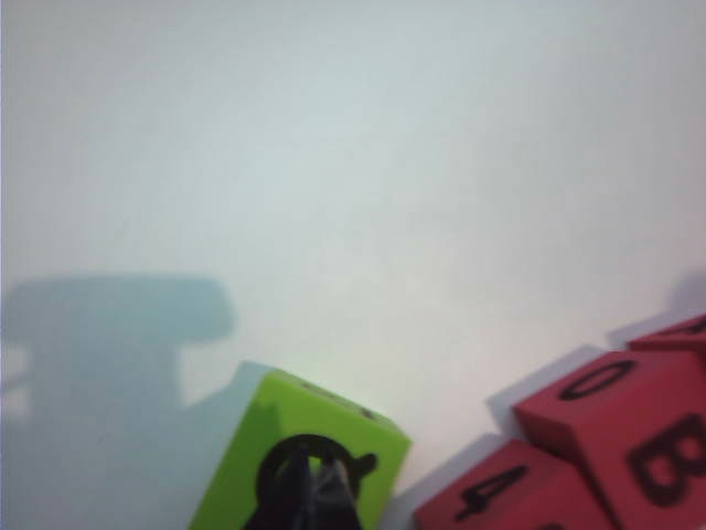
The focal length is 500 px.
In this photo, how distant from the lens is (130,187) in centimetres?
20.5

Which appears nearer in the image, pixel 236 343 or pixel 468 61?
pixel 236 343

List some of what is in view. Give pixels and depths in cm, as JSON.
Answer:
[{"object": "lime cube", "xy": [237, 469], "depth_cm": 14.9}]

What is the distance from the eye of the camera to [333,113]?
21.8 cm

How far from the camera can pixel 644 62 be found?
0.774 ft

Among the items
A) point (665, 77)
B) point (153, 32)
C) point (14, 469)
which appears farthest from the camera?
point (665, 77)

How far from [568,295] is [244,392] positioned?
14.3 centimetres

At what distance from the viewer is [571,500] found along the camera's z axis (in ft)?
0.516

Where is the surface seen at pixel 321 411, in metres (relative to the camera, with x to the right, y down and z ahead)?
(-0.012, 0.044, 0.153)

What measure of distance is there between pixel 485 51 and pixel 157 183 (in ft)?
0.511

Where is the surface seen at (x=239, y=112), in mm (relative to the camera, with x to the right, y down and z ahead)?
(-52, -66, 214)

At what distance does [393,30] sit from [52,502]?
23.7 centimetres

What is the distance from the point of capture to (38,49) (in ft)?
0.685

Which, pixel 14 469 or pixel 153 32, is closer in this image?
pixel 14 469

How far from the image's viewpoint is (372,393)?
8.04 inches

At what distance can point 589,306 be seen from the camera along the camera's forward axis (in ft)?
0.716

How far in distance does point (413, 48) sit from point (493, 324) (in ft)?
0.418

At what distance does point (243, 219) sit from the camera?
0.208 m
